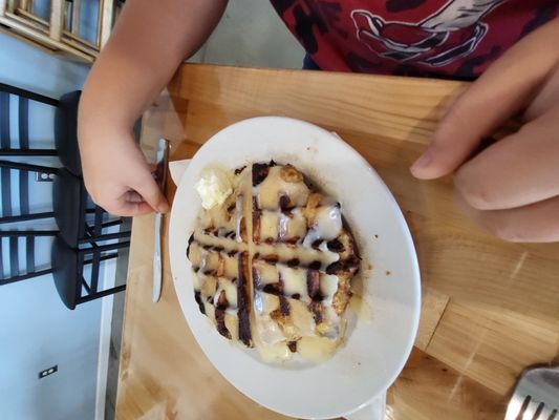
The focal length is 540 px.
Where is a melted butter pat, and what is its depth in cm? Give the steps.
Pixel: (213, 187)
Endpoints: (210, 208), (216, 168)
Size in pixels = √((216 - 210)² + (208 - 168)²) = 40 px
True size ≈ 3.9 cm
Distance from the camera = focal length · true size / size in pixels = 540 · 3.9 / 40 = 52.6 cm
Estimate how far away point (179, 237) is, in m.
0.58
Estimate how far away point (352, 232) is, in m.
0.46
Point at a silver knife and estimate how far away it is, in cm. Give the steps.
Pixel: (157, 221)
Endpoints: (155, 300), (164, 139)
Size in pixels = √((164 - 155)² + (300 - 139)²) = 161 px
True size ≈ 18.3 cm
Distance from the camera = focal length · true size / size in pixels = 540 · 18.3 / 161 = 61.4 cm
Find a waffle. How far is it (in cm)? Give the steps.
Pixel: (275, 264)
Endpoints: (252, 165), (294, 352)
Size in pixels = √((294 - 252)² + (352 - 165)²) = 192 px
True size ≈ 17.2 cm
Distance from the camera = focal length · true size / size in pixels = 540 · 17.2 / 192 = 48.4 cm
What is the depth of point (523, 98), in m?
0.38
